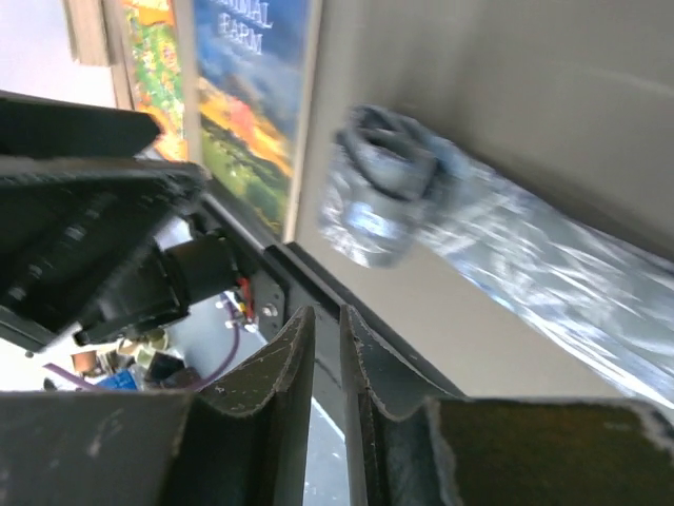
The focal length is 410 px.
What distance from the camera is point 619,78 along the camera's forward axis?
0.14 m

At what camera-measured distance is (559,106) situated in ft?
0.51

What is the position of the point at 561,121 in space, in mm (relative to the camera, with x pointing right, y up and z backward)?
(87, 52, -157)

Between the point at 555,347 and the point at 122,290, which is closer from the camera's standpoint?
the point at 555,347

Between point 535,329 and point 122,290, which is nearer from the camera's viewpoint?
point 535,329

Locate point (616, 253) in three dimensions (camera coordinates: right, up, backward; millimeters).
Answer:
(101, 1, -148)

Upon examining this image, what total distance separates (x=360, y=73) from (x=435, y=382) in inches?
7.69

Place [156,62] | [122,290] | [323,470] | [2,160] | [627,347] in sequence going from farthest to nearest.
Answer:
1. [323,470]
2. [156,62]
3. [122,290]
4. [627,347]
5. [2,160]

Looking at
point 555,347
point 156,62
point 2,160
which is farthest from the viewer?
point 156,62

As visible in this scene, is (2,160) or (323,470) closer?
(2,160)

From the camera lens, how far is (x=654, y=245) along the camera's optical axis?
147mm

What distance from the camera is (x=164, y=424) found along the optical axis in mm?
32

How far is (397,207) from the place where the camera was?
0.576 feet

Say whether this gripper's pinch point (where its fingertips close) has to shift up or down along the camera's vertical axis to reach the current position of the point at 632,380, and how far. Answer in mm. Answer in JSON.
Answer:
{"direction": "down", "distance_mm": 29}

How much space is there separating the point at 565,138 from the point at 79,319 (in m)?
0.20

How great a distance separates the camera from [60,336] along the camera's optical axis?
5.70 inches

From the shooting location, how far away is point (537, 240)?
170 millimetres

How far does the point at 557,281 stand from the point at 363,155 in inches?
3.85

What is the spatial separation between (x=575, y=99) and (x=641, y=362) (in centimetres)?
10.3

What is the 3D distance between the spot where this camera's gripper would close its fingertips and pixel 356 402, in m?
0.07

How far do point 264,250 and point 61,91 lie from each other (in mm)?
347

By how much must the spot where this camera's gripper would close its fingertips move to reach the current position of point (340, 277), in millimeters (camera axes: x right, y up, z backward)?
(7, 4, -162)

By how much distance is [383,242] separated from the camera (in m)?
0.19

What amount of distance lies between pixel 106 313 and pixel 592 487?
1.232ft

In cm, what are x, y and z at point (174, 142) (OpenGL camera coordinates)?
(-16.4, 11.5, -41.5)

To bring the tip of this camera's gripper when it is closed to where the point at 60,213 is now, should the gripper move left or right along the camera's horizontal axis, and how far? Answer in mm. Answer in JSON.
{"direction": "left", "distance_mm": 91}

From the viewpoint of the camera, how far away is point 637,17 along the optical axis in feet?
0.43
